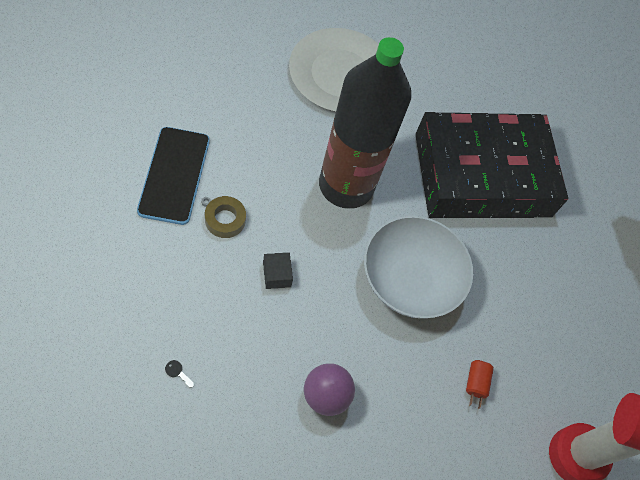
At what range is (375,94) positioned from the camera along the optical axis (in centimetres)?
86.1

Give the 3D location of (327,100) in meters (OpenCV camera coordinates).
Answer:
(0.012, -0.226, 1.156)

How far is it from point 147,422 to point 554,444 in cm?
53.2

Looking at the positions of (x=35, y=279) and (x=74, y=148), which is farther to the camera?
(x=74, y=148)

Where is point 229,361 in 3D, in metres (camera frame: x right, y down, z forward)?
(-0.121, 0.163, 0.957)

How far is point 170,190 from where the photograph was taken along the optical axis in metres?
1.049

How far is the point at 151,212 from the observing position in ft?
3.378

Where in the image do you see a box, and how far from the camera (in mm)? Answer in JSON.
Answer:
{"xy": [489, 166], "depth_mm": 1079}

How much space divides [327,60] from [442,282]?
0.431m

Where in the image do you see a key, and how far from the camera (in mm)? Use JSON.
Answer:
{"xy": [177, 371], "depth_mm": 938}

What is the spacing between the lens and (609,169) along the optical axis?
118.4cm

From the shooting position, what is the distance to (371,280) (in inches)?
39.60

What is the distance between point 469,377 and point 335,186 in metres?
0.329

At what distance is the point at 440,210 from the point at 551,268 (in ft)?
0.631

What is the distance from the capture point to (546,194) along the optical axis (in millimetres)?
1070

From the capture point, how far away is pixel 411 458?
0.932 meters

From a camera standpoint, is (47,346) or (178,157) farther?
(178,157)

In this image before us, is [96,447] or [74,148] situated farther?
[74,148]

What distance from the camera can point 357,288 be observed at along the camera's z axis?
1.029 metres
